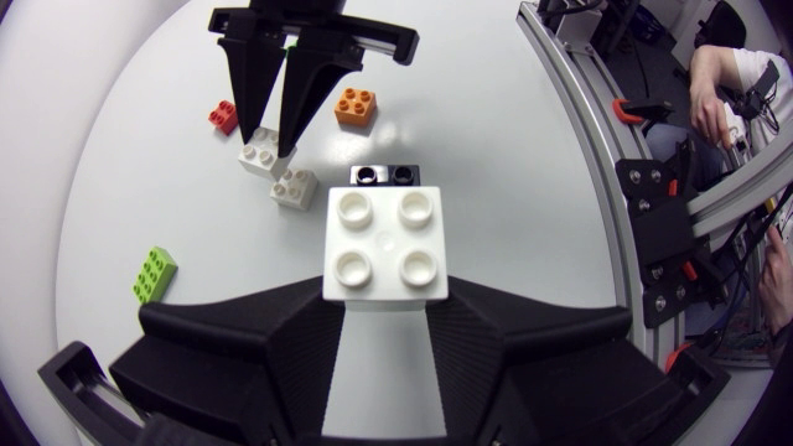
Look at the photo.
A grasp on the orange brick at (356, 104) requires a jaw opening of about 3.6 cm.
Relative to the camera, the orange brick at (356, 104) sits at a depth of 25.6 cm.
